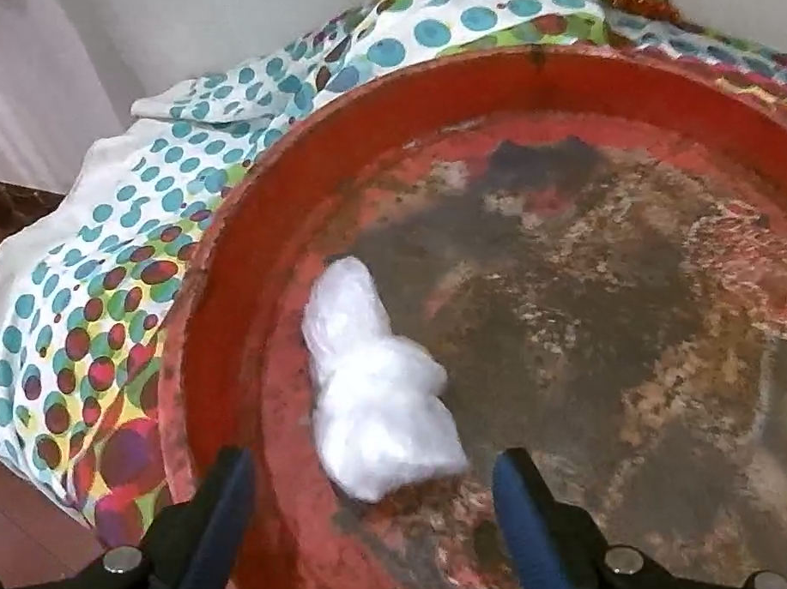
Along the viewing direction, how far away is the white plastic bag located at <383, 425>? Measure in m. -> 0.141 metres.
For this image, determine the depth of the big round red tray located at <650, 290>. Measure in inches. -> 7.9 inches.
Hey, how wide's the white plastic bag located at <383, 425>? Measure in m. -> 0.038 metres.
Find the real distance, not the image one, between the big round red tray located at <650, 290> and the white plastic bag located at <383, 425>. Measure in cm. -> 13.5 centimetres.
